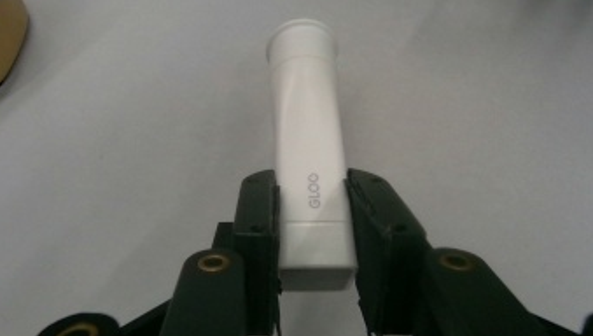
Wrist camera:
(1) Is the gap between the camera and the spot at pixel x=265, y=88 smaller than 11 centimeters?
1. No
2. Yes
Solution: 1. No
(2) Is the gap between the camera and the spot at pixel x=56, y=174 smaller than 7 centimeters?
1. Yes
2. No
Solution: 2. No
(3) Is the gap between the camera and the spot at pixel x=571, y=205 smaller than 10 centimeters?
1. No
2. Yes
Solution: 1. No
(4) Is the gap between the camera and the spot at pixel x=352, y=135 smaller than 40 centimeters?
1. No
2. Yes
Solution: 2. Yes
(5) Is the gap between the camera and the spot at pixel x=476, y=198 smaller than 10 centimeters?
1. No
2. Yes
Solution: 1. No
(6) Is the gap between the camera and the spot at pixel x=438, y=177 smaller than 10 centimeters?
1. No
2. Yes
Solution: 1. No
